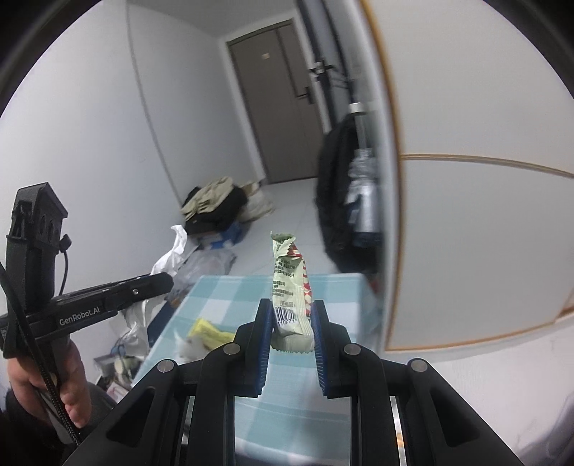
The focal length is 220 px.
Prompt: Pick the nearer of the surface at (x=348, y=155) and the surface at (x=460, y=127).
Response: surface at (x=460, y=127)

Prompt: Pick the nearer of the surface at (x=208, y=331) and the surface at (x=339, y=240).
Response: surface at (x=208, y=331)

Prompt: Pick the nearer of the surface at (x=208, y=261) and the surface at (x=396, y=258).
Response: surface at (x=396, y=258)

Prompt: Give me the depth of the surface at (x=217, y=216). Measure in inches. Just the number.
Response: 52.1

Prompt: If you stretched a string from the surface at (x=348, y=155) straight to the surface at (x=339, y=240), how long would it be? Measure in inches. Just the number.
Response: 8.6

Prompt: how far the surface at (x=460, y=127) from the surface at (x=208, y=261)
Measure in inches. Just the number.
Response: 50.8

